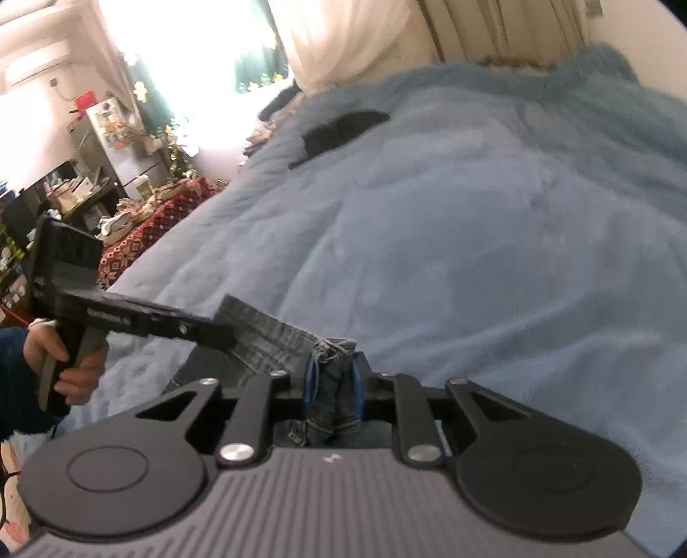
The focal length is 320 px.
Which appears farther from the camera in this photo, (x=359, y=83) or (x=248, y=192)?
(x=359, y=83)

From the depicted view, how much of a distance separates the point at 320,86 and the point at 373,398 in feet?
6.136

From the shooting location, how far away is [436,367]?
0.178 metres

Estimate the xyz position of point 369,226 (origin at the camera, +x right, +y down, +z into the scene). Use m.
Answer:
(0.042, -0.069, 0.372)

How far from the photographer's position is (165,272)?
0.577m

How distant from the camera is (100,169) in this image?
221.9cm

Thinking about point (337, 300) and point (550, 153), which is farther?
point (550, 153)

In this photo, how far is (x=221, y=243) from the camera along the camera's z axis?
58.2 centimetres

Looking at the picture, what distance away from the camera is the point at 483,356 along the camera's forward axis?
0.564 ft

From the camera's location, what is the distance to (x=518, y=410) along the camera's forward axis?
0.068 meters

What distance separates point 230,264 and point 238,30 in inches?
77.12

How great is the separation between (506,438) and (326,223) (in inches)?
16.21

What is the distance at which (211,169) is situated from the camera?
2.457 m

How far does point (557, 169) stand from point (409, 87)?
104.8 centimetres

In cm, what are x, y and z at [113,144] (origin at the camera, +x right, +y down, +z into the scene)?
(-197.7, -126.6, 216.3)

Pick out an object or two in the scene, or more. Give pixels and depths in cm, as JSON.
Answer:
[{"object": "blanket", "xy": [493, 214], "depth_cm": 27.1}, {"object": "dark garment", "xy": [343, 128], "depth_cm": 102.2}]

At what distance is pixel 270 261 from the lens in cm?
43.0

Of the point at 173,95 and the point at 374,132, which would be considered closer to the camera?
the point at 374,132
